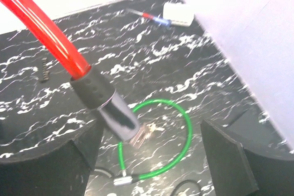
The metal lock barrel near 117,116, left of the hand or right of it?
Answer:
Left
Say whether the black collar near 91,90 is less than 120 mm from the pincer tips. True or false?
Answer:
True
